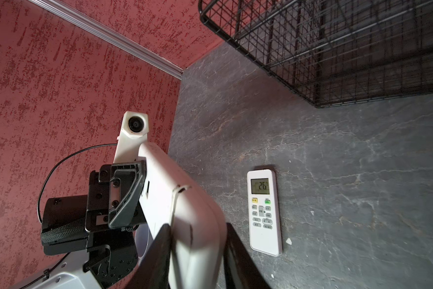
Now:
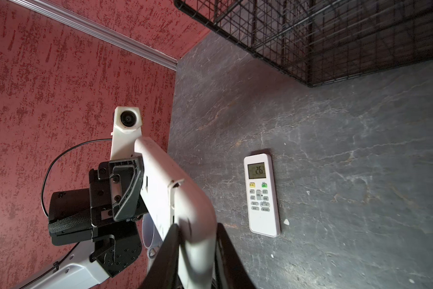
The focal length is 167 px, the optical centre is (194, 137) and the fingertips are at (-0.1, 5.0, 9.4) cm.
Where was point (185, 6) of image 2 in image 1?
[210, 22]
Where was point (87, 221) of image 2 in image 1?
[81, 229]
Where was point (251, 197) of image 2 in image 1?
[253, 212]
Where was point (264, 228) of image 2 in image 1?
[265, 245]
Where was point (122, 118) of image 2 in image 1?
[130, 123]
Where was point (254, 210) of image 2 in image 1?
[255, 226]
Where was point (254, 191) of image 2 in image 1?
[256, 206]
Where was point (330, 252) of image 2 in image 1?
[334, 276]
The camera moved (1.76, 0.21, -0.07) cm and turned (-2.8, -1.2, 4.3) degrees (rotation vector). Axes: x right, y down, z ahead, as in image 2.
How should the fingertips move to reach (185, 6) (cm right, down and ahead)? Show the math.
In image 1: (210, 22)
Lens distortion: small
Without the rotation = (210, 22) rotated by (2.8, 1.2, -4.3) degrees = (205, 8)
Disparity in x = 205 - 185 = 20 px
Pixels from centre = 205 - 194 = 11 px
Depth = (focal length * move right - pixels from centre * move ahead) / disparity = (167 * 1.76 - 11 * (-0.07)) / 20 = (293.92 - (-0.77)) / 20 = 294.69 / 20 = 14.7 cm
Right of the camera ≈ -0.9 cm
Down from the camera ≈ -10.9 cm
Offset = (right, down, depth) - fingertips = (-0.9, -10.9, 14.7) - (-0.1, 5.0, 9.4) = (-0.8, -15.9, 5.3) cm
Is that point where the fingertips would close? no
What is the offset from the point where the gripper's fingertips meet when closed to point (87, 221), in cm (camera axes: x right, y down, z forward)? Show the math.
In image 1: (81, 229)
Lens distortion: small
Without the rotation = (81, 229) rotated by (2.8, 1.2, -4.3) degrees = (95, 225)
Disparity in x = 95 - 87 = 8 px, too small to triangulate
Estimated depth ≈ 23.7 cm
Right of the camera ≈ -15.3 cm
Down from the camera ≈ 11.1 cm
Offset = (right, down, depth) - fingertips = (-15.3, 11.1, 23.7) - (-0.1, 5.0, 9.4) = (-15.2, 6.1, 14.3) cm
Is that point where the fingertips would close? no
